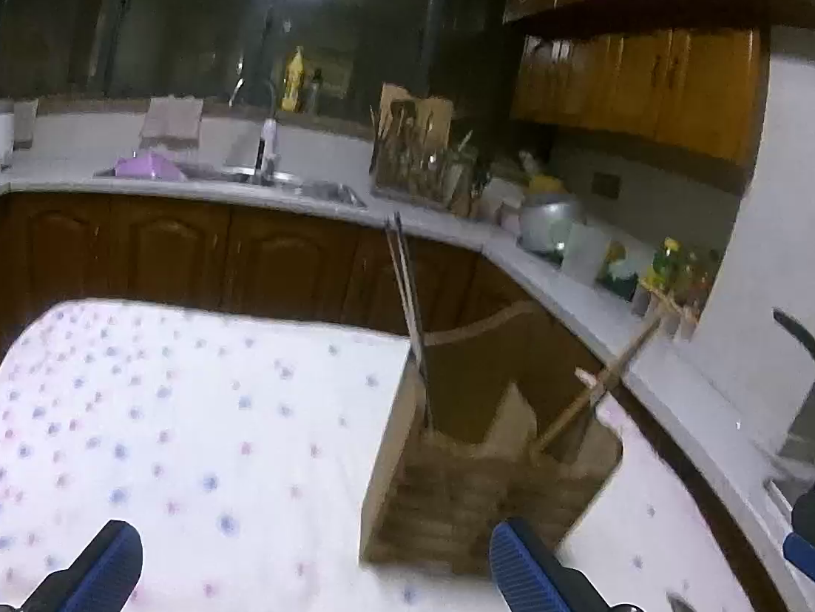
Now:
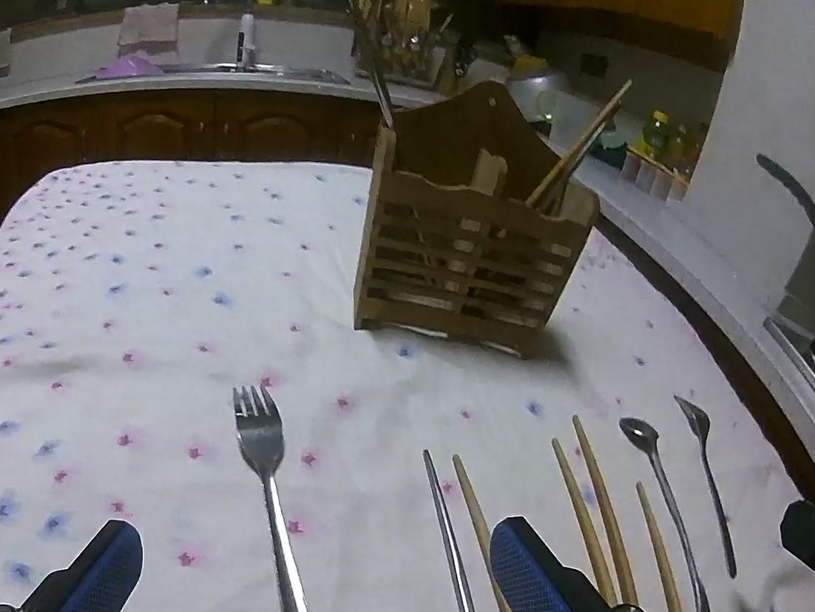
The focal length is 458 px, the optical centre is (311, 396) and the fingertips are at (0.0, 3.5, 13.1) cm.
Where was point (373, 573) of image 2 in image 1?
out of view
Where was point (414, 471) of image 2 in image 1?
out of view
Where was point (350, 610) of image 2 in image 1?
out of view
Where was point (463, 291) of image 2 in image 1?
[473, 533]
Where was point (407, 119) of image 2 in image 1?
[436, 355]
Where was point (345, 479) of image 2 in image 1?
out of view
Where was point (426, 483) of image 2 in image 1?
out of view
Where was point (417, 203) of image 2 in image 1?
[439, 465]
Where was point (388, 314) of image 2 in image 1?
[395, 555]
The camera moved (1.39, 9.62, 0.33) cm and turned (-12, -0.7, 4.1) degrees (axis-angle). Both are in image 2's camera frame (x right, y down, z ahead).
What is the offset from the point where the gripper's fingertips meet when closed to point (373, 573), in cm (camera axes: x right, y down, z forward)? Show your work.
Same point in image 1: out of view, so can't triangulate
Depth by eye ~ 19.1 cm
Right of the camera ~ 2.8 cm
Down from the camera ~ 7.8 cm
From the fingertips = (right, down, depth) - fingertips = (2.8, 7.8, 19.1) - (0.0, 3.5, 13.1) = (2.8, 4.3, 6.0) cm
If I closed now, would that point be between the fingertips? no
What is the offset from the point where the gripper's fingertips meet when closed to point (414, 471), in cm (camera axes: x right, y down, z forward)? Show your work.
Same point in image 1: out of view, so can't triangulate
Depth by eye ~ 23.4 cm
Right of the camera ~ 5.4 cm
Down from the camera ~ 3.9 cm
From the fingertips = (right, down, depth) - fingertips = (5.4, 3.9, 23.4) - (0.0, 3.5, 13.1) = (5.4, 0.4, 10.3) cm
If I closed now, would that point be between the fingertips? no
